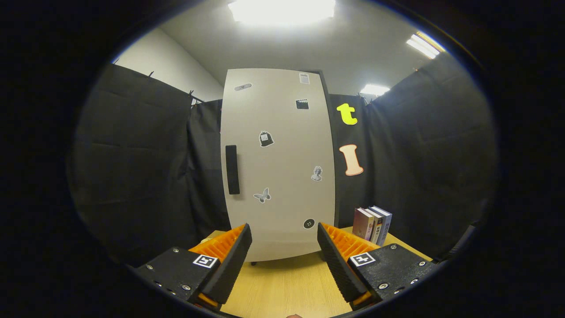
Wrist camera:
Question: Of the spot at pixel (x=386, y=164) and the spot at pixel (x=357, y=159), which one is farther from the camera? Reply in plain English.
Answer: Seen from the camera, of the spot at pixel (x=357, y=159) and the spot at pixel (x=386, y=164) the further one is the spot at pixel (x=357, y=159).

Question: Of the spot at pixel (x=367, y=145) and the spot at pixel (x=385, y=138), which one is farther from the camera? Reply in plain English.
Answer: Seen from the camera, of the spot at pixel (x=385, y=138) and the spot at pixel (x=367, y=145) the further one is the spot at pixel (x=367, y=145).

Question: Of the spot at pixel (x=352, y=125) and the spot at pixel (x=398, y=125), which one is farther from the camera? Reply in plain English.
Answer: Seen from the camera, of the spot at pixel (x=398, y=125) and the spot at pixel (x=352, y=125) the further one is the spot at pixel (x=352, y=125).

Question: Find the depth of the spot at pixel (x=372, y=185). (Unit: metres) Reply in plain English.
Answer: From where the picture was taken, the spot at pixel (x=372, y=185) is about 1.4m away.

